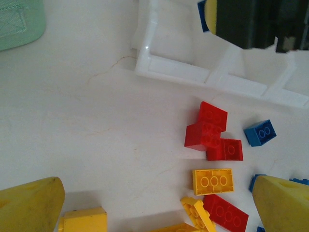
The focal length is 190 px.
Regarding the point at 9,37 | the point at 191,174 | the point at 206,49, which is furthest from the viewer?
the point at 206,49

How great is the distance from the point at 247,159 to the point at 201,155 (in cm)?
9.5

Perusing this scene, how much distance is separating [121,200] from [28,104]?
15.0cm

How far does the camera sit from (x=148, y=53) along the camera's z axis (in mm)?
227

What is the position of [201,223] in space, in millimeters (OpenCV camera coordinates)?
(57, 132, 231)

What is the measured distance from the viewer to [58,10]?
244 mm

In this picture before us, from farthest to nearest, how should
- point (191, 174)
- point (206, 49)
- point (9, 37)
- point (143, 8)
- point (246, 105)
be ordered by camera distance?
point (246, 105) → point (206, 49) → point (191, 174) → point (143, 8) → point (9, 37)

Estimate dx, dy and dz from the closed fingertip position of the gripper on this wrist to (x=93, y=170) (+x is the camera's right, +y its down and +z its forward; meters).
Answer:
(-0.072, 0.028, 0.123)

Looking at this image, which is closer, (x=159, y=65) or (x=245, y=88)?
(x=159, y=65)

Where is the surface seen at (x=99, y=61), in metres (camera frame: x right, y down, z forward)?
(-0.073, -0.072, 0.251)

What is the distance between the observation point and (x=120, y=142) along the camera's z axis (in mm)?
237

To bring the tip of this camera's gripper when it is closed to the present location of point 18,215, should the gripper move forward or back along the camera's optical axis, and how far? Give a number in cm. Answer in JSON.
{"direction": "back", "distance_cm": 2.8}

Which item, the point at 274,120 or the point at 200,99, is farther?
the point at 274,120

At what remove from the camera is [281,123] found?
0.38 metres

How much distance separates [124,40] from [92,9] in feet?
0.20

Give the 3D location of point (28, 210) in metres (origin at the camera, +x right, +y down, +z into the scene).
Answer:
(-0.048, 0.036, 0.071)

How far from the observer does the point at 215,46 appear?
0.27m

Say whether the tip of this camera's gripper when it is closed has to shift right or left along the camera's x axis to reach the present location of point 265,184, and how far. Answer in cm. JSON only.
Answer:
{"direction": "right", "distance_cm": 4.8}

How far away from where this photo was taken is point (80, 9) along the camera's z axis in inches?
10.15

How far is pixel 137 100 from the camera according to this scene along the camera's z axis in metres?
0.26

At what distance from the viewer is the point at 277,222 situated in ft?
0.25

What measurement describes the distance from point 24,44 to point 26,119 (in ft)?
0.29

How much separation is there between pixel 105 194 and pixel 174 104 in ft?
0.50

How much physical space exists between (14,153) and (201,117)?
22.6cm

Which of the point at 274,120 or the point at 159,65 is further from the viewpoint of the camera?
the point at 274,120

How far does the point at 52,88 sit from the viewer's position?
22.0 centimetres

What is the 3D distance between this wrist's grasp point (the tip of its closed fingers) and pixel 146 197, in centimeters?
15.6
